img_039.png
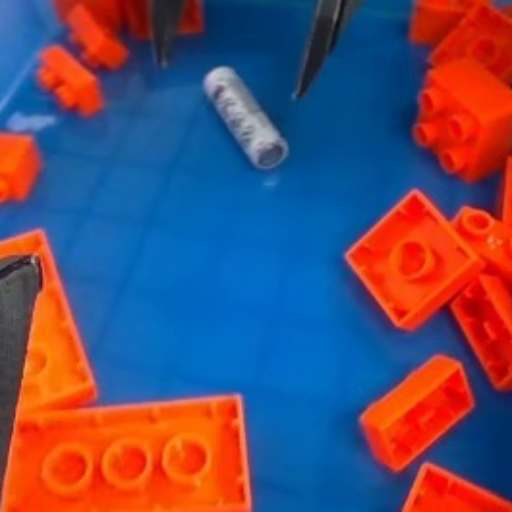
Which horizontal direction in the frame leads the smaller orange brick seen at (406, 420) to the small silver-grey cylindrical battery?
left
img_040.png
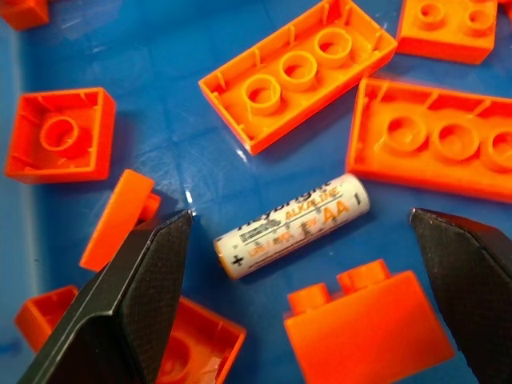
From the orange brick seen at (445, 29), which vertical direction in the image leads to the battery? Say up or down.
down
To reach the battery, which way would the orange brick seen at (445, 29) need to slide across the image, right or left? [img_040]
left
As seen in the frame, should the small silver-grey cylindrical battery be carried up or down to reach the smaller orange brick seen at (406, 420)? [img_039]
down
